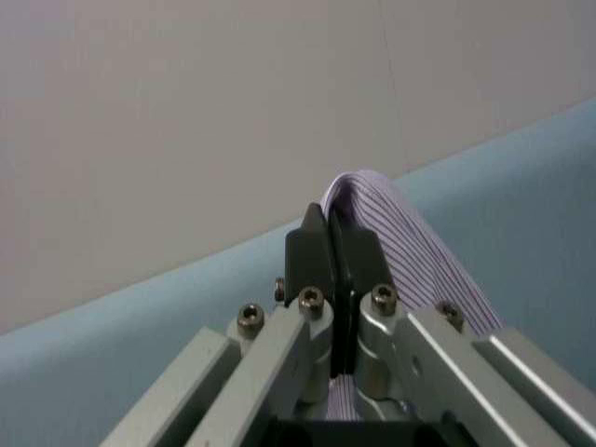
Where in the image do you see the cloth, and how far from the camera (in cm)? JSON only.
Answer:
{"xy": [410, 251], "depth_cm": 15.1}

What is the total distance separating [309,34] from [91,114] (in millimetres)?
374

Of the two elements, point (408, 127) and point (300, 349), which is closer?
point (300, 349)

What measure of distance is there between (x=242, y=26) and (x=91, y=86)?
262mm

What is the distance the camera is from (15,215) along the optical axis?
20.82 inches

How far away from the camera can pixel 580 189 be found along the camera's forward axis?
17.48 inches

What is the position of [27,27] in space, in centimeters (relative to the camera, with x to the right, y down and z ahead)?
(-43.4, -24.0, 48.4)

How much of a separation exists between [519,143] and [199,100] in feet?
1.67

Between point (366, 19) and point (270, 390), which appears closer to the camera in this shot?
point (270, 390)

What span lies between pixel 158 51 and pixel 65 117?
0.18 metres

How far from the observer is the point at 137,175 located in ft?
1.68

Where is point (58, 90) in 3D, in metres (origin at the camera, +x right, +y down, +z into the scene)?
(-0.395, -0.168, 0.496)

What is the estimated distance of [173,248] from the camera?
1.724 feet

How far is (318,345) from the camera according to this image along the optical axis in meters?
0.09

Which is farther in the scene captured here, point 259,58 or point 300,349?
point 259,58

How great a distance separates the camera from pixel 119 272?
537 mm

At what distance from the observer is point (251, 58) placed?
0.48 meters

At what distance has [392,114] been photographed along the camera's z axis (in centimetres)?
48.3
